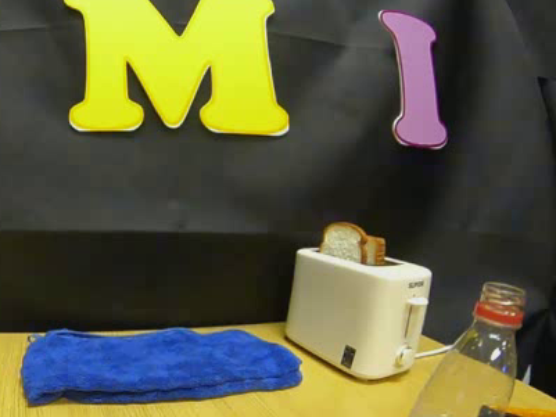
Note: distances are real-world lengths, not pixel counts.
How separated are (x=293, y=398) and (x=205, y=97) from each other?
485mm

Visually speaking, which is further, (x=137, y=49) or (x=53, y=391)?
(x=137, y=49)

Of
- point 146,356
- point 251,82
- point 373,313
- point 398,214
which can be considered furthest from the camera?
point 398,214

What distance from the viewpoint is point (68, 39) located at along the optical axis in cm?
59.3

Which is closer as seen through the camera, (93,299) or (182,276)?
(93,299)

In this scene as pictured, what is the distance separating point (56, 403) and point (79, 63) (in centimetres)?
54.4

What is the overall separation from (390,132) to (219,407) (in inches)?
22.88

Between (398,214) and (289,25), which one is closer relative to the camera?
(289,25)

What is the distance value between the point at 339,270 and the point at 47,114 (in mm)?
482

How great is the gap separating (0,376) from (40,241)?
236mm

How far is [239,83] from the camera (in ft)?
2.23

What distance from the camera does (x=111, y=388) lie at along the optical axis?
0.40 meters

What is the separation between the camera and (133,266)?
2.040ft

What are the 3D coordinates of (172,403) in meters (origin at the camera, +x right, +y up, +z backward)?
(-0.098, -0.236, -0.427)

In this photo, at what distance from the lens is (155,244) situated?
0.63 m

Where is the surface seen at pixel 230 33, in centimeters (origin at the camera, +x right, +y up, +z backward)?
(-4.4, 31.4, -67.5)

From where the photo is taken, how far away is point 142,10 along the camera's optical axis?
0.63 metres

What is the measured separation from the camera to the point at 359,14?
77.3 cm

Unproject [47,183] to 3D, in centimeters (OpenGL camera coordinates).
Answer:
(-32.2, 4.6, -56.9)

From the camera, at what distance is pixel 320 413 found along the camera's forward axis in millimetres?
456

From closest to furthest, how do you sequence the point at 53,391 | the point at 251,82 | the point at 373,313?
the point at 53,391 < the point at 373,313 < the point at 251,82

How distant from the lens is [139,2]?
62.6cm

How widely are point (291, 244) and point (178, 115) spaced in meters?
0.28
